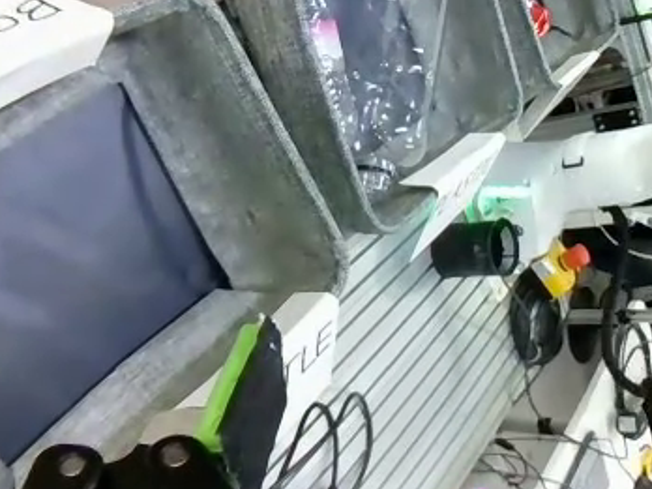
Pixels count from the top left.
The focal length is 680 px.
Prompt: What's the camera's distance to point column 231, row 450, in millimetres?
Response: It's about 118 mm away.

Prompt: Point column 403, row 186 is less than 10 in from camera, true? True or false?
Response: False.

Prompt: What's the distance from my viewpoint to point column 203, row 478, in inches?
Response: Maybe 3.9 in.

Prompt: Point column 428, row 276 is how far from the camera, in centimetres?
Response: About 93.6 cm from the camera.

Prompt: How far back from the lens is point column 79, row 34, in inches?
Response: Its depth is about 13.6 in.

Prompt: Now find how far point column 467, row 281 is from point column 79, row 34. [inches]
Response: Estimated: 30.4 in.

